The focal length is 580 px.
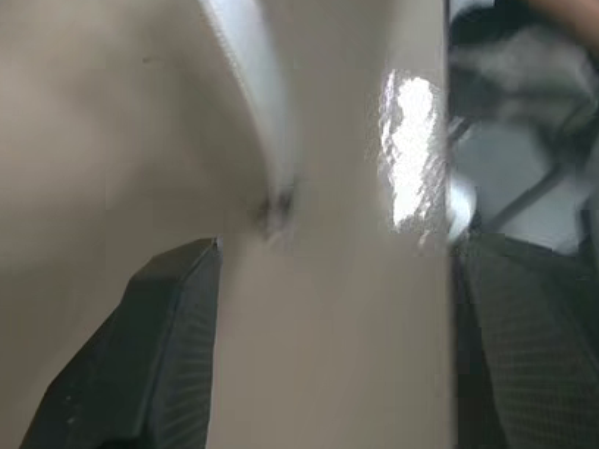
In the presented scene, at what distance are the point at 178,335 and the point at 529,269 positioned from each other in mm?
48

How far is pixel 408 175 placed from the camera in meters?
0.207

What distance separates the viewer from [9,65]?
6.04 inches

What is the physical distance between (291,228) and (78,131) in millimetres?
62

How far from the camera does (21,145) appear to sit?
143 millimetres

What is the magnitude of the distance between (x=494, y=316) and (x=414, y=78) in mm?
169

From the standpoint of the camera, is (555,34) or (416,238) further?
(555,34)

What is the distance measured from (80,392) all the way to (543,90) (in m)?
0.996

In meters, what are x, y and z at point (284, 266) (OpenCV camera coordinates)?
(-0.004, 0.011, 0.155)

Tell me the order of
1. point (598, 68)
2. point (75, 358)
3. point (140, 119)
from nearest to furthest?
point (75, 358), point (140, 119), point (598, 68)

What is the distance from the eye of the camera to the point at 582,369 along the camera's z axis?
0.066 m

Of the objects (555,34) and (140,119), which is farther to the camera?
(555,34)

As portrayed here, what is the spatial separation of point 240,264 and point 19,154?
60mm

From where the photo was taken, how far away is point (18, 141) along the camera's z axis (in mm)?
143

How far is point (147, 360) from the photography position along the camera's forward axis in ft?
0.216

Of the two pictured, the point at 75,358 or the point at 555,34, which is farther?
the point at 555,34

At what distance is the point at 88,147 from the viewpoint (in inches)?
5.94

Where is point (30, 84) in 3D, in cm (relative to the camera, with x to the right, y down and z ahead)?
(-7.1, -3.7, 15.3)

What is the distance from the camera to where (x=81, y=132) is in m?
0.153

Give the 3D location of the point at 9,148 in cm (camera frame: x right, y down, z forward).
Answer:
(-7.1, -1.8, 14.1)

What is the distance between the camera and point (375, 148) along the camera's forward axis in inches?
8.05

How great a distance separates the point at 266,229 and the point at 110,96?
58mm

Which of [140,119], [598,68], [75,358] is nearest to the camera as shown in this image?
[75,358]
